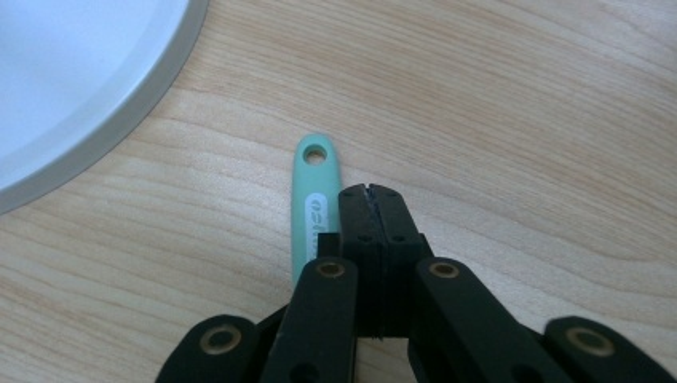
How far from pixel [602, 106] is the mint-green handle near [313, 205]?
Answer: 11.3 cm
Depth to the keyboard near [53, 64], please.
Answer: The camera can't see the keyboard from here.
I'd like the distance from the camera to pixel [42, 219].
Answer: 12.1 cm
